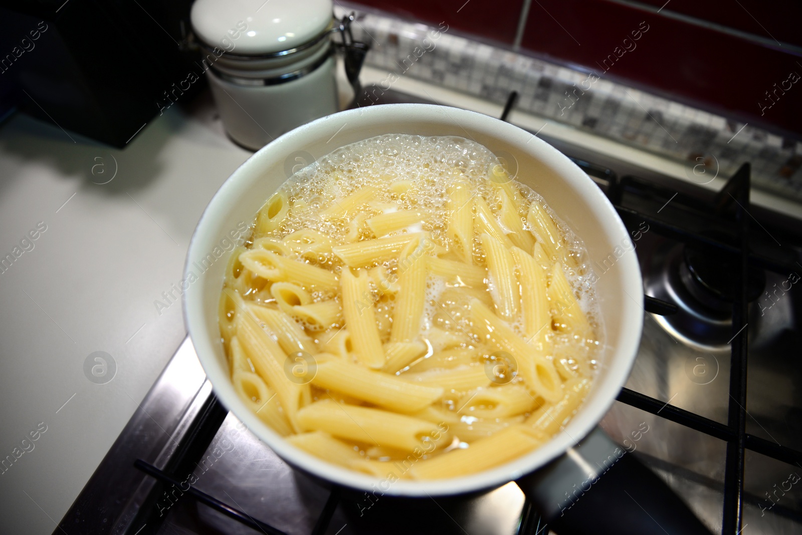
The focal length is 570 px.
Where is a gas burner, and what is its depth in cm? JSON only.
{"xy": [697, 292], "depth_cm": 31.9}
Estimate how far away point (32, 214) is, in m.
0.361
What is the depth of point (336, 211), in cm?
28.6
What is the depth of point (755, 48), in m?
0.342
